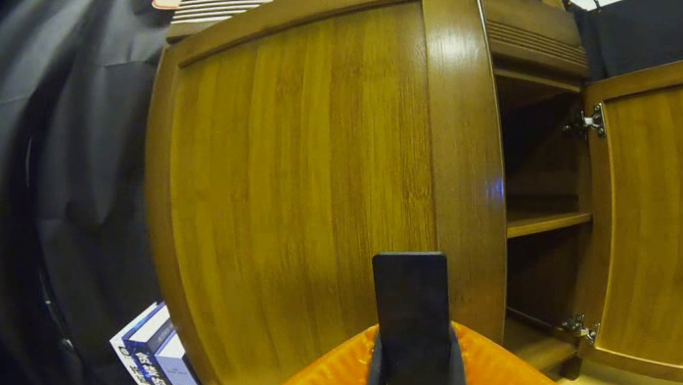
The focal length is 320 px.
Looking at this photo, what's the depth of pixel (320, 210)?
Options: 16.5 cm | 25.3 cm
16.5 cm
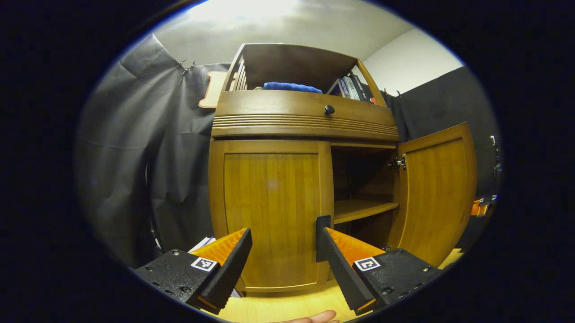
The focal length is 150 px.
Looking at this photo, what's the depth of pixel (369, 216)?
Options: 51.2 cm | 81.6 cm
51.2 cm
